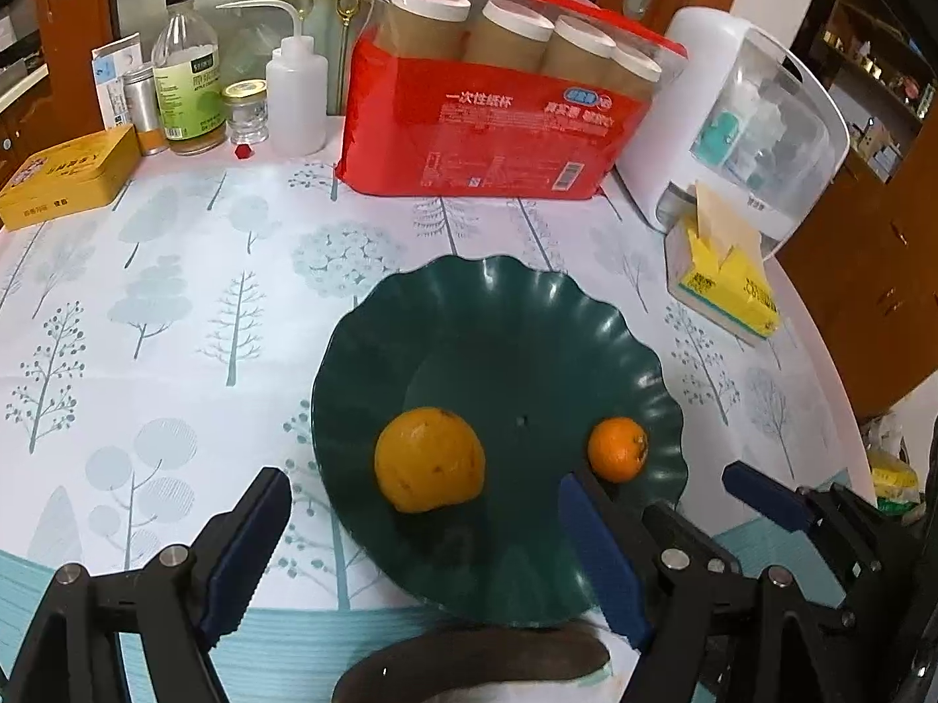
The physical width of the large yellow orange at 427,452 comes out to 2.0 inches.
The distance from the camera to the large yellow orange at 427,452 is 7.1 inches.
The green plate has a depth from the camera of 10.8 inches.
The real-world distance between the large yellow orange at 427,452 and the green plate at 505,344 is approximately 4.8 inches.
